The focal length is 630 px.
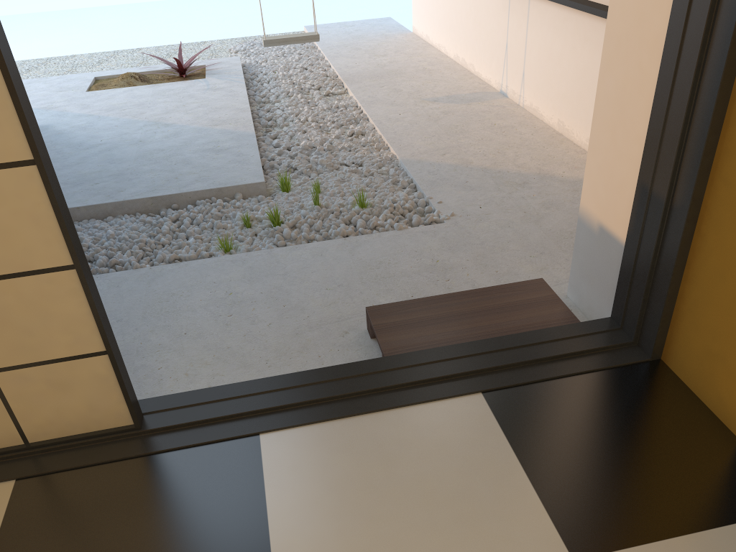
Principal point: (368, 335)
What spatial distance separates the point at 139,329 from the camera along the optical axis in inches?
99.2

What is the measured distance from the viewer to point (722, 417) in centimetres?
173

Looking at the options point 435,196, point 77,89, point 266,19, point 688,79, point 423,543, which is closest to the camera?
point 423,543

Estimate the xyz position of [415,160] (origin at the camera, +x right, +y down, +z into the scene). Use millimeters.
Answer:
(284, -1059, 3832)

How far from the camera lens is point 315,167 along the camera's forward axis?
383 centimetres

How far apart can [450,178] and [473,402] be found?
203 centimetres

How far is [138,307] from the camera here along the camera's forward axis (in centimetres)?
266

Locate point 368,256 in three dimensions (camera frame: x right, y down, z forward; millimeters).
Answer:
(2, -364, 2897)

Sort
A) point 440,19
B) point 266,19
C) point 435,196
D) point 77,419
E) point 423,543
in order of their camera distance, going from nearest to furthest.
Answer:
point 423,543
point 77,419
point 435,196
point 440,19
point 266,19

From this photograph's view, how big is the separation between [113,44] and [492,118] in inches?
367

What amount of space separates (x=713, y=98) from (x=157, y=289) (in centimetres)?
218

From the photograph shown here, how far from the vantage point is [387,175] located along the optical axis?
380 centimetres

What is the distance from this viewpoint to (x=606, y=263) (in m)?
2.20

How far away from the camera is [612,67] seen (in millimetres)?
1969

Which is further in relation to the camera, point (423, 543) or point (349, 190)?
point (349, 190)

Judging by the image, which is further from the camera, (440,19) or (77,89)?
(440,19)

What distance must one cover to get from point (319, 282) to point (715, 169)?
1.58 meters

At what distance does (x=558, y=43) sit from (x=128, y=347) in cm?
315

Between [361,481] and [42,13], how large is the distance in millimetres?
17201

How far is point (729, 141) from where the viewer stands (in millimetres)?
1540

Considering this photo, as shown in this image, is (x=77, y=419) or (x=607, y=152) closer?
(x=77, y=419)

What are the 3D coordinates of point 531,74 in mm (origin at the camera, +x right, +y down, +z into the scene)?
(1116, -1786, 4331)

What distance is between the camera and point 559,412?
181 centimetres
